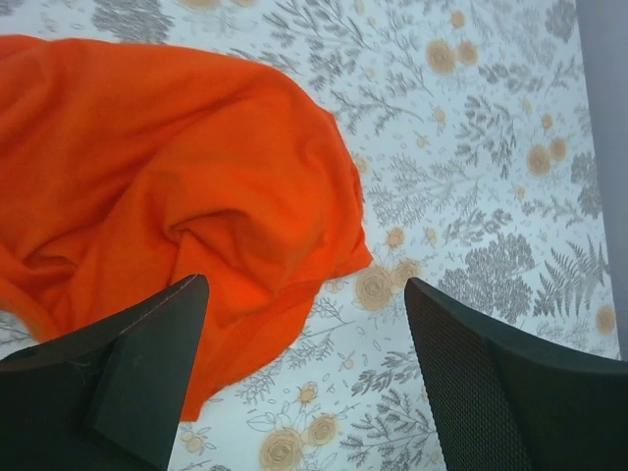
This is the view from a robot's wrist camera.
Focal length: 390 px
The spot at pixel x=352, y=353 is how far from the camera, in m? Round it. 0.37 meters
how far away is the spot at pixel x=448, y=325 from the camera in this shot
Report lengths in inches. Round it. 4 inches
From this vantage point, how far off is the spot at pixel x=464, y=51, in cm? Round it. 43 centimeters
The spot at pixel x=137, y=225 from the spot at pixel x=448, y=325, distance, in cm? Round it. 22 centimeters
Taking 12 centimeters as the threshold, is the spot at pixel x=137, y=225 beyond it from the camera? yes
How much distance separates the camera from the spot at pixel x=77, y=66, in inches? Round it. 10 inches
